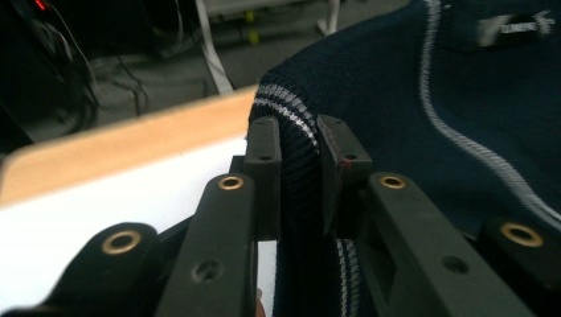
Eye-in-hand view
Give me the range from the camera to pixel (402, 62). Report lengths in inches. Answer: Pixel (402, 62) sits about 7 inches away.
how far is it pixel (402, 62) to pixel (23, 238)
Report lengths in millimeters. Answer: They're about 349 millimeters apart.
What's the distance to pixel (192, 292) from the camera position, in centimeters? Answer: Pixel (192, 292) sits about 5 centimeters away.
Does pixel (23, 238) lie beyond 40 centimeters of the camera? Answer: Nope
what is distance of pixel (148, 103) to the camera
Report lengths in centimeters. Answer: The depth is 142 centimeters.
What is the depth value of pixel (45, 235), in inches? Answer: Roughly 10 inches from the viewpoint.
